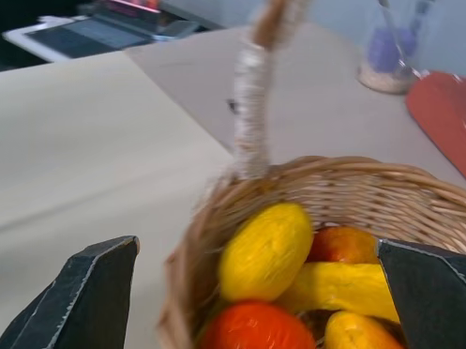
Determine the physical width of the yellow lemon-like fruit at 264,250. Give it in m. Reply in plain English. The width of the yellow lemon-like fruit at 264,250 is 0.044 meters.
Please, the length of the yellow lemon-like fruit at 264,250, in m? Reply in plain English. Taking its longest dimension, the yellow lemon-like fruit at 264,250 measures about 0.072 meters.
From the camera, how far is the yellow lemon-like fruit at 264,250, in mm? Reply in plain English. From the viewpoint of this photo, the yellow lemon-like fruit at 264,250 is 208 millimeters away.
